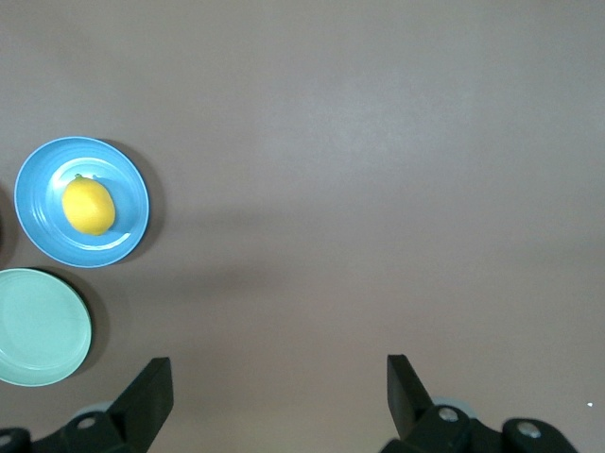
Depth comparison of the point at (281, 362) and the point at (253, 52): the farther is the point at (281, 362).
Depth comparison of the point at (392, 64) and the point at (434, 375): the farther is the point at (434, 375).
The point at (374, 337) sits 611 millimetres from the camera.
From the viewpoint of this photo, the point at (527, 112) is 554 millimetres away.
Judging by eye, the point at (586, 326) is 614 millimetres from the camera.
Between the point at (281, 362) and the point at (253, 52), the distance is 494 millimetres.
